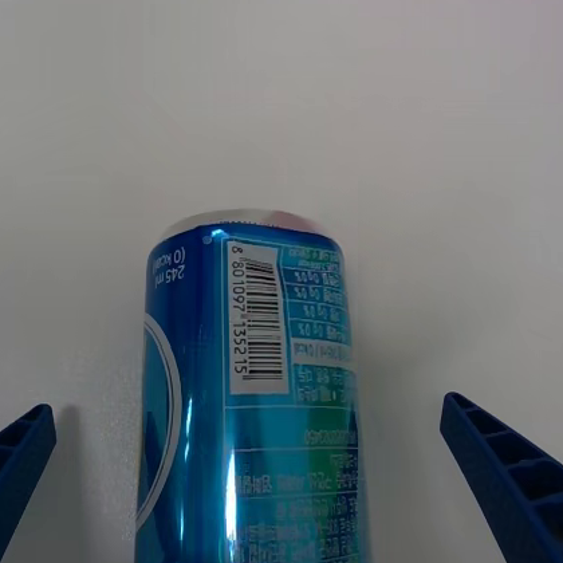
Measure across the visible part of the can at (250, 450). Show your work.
Real size ≈ 4.7 cm
Edge pixels: (142, 450), (361, 450)
Apparent size = 361 - 142 = 219 px
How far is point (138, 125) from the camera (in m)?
0.185
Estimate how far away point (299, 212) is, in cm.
17.8
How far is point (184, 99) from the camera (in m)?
0.191
